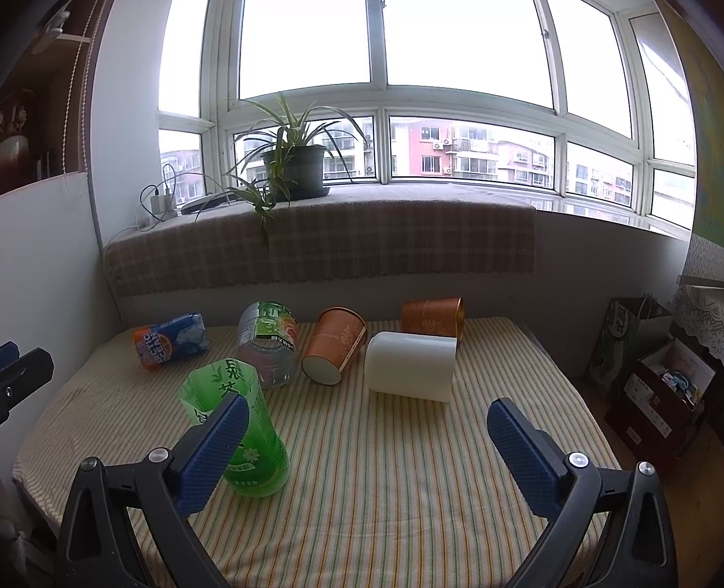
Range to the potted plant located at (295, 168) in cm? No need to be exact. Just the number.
56
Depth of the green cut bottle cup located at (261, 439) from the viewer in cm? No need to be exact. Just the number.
19
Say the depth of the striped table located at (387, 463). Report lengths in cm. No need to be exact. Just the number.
24
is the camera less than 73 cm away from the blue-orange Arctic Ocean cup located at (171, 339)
Yep.
